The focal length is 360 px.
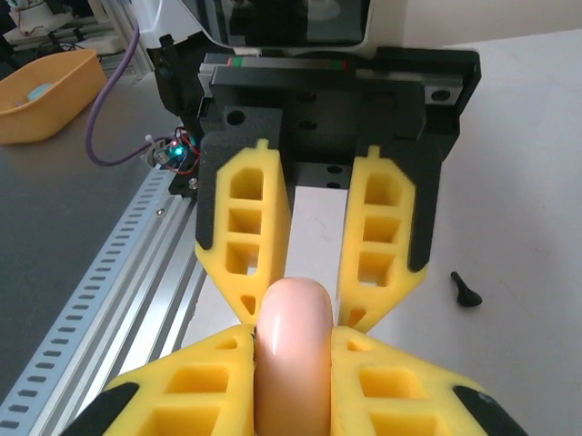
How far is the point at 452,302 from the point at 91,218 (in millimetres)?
400

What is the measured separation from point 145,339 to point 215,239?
23.0 centimetres

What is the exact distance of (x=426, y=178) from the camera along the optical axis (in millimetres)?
106

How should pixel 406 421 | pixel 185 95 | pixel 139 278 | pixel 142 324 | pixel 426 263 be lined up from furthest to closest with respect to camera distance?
1. pixel 185 95
2. pixel 139 278
3. pixel 142 324
4. pixel 426 263
5. pixel 406 421

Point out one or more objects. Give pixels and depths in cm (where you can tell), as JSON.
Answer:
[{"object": "slotted metal rail", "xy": [110, 300], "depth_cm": 33.2}, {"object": "orange tub", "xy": [46, 86]}]

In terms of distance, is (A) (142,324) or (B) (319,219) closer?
(A) (142,324)

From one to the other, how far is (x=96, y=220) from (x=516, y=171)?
0.463 meters

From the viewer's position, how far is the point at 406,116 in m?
0.111

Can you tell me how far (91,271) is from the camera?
0.364 m

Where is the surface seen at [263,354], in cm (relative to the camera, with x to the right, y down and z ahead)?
(-0.6, 3.2, 8.3)

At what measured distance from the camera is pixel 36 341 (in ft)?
1.031

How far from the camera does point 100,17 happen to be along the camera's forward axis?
106.1 cm

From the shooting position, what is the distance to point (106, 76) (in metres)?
0.778

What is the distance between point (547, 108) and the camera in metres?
0.412

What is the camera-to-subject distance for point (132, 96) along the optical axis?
671 millimetres

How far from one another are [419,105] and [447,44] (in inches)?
25.05

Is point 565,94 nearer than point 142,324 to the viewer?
No

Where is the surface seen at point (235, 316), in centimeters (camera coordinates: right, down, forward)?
(-4.4, 8.2, 29.3)
